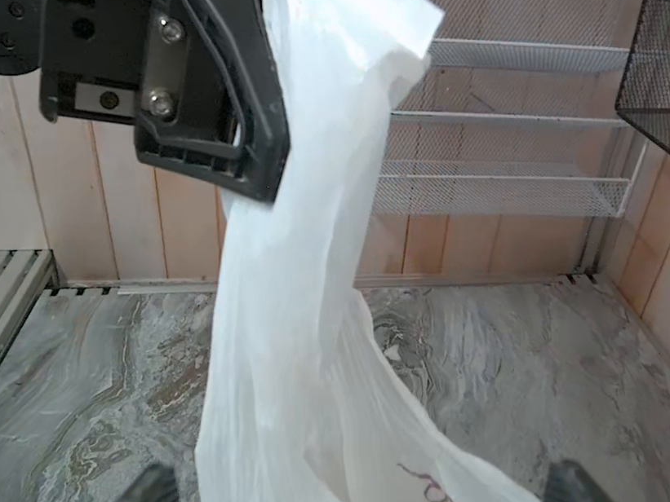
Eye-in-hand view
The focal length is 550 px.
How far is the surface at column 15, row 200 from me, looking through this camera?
About 66.7cm from the camera.
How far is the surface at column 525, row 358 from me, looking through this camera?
About 60.0cm from the camera.
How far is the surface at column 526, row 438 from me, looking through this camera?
About 52.3cm from the camera.
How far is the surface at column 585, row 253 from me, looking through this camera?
About 73.1cm from the camera.
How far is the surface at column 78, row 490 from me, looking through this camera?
About 47.8cm from the camera.
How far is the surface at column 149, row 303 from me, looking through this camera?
About 64.8cm from the camera.
